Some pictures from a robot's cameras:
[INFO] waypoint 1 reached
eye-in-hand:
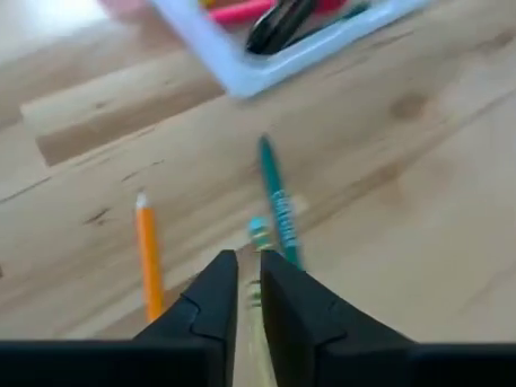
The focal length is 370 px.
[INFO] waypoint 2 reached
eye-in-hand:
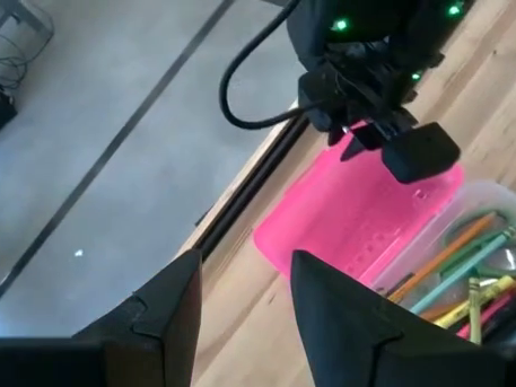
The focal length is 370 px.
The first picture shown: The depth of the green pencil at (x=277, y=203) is 20.2 centimetres.
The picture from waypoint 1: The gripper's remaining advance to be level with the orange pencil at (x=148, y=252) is 6.6 centimetres.
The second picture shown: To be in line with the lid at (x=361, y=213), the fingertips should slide 16.3 centimetres to the right.
